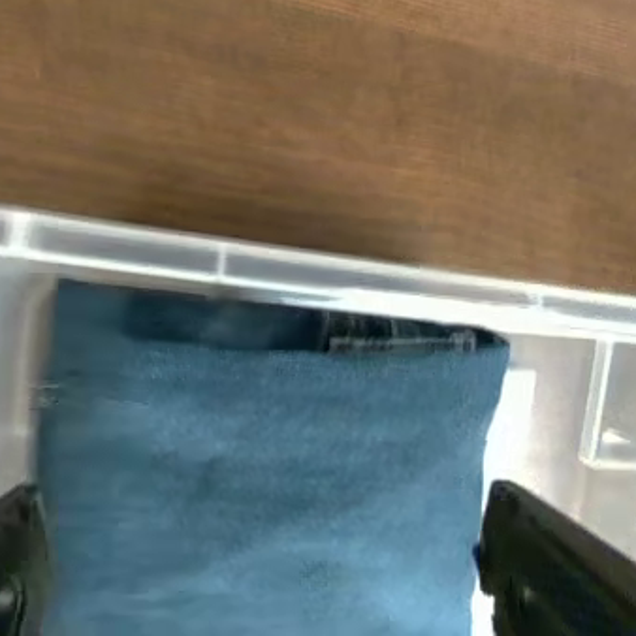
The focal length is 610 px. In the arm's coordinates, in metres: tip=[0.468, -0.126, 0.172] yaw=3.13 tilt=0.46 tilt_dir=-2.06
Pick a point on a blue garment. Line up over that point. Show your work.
Blue garment: at (262, 429)
Going straight down, the gripper lands at: (200, 390)
Gap right in the picture ≈ 0.020 m
Gap up in the picture ≈ -0.014 m
Picture right, in the arm's axes = (cos(yaw), sin(yaw)) = (cos(3.13), sin(3.13)) = (-1.000, 0.012)
Picture up, in the arm's axes = (-sin(yaw), cos(yaw)) = (-0.012, -1.000)
Move = gap right × picture right + gap up × picture up = 0.020 × (-1.000, 0.012) + (-0.014) × (-0.012, -1.000) = (-0.020, 0.014) m
Target = tip + move = (0.468, -0.126) + (-0.020, 0.014) = (0.448, -0.112) m
Length of the move = √((-0.020)² + 0.014²) = 0.024 m
Lined up before the move (within 0.02 m)? 0.024 ≥ 0.02, so no
